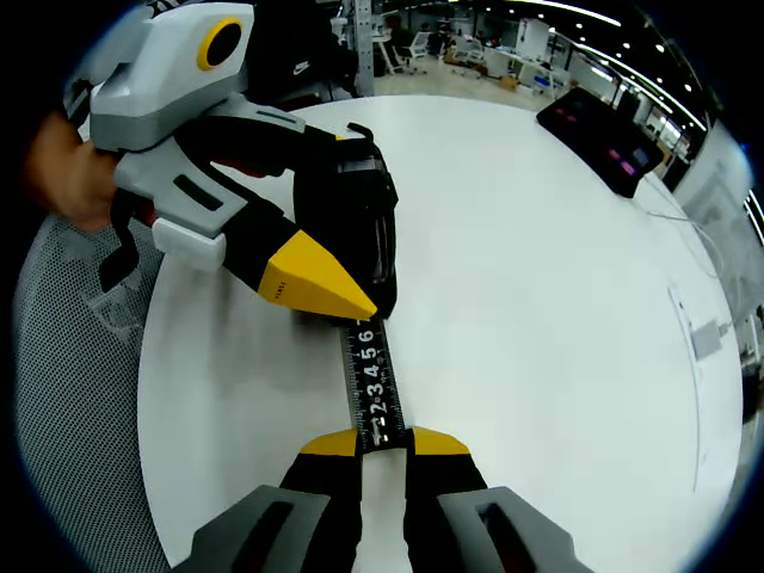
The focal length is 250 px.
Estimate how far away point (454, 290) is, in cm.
16.4
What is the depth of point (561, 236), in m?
0.179
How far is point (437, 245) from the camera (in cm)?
18.1
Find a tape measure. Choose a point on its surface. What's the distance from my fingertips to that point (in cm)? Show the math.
Where the fingertips would meet: pixel (391, 419), depth ≈ 12.5 cm
Tape measure: pixel (373, 390), depth ≈ 11.5 cm
Ahead = object depth - fingertip depth = 11.5 - 12.5 = -1.0 cm
Right of the fingertips ≈ -0.9 cm
Down from the fingertips ≈ -2.0 cm
Distance = √(ahead² + right² + down²) = √((-1.0)² + (-0.9)² + (-2.0)²) = 2.4 cm
